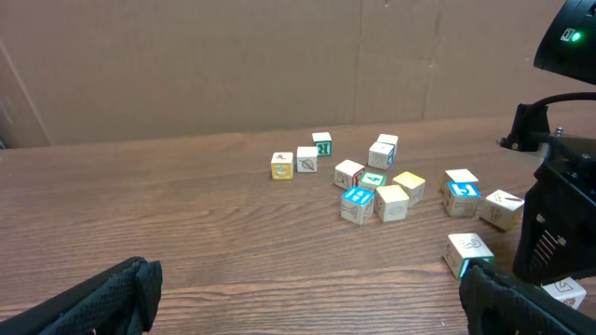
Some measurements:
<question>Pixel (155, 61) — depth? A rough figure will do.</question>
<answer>approx. 22 inches</answer>
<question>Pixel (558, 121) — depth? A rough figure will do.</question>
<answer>approx. 24 inches</answer>
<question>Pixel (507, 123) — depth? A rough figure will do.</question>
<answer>approx. 24 inches</answer>
